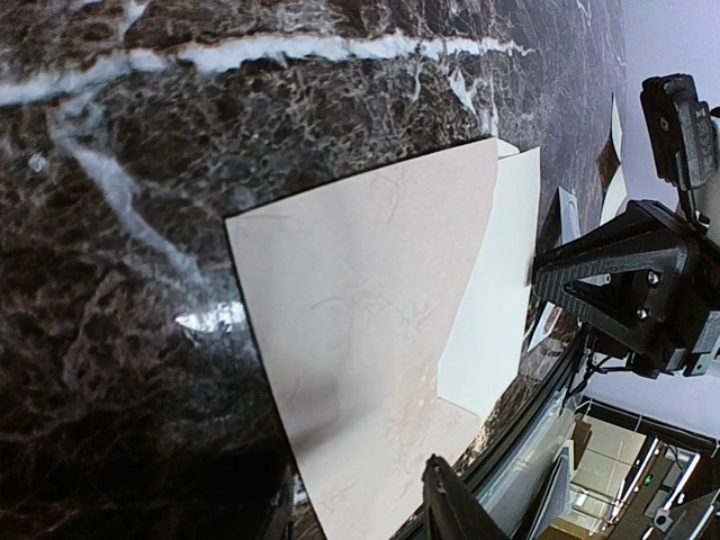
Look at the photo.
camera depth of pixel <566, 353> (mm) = 385
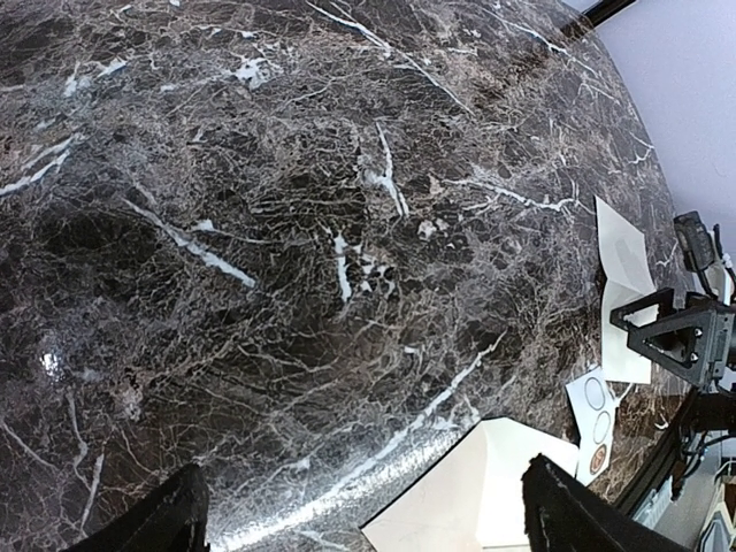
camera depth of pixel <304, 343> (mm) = 212
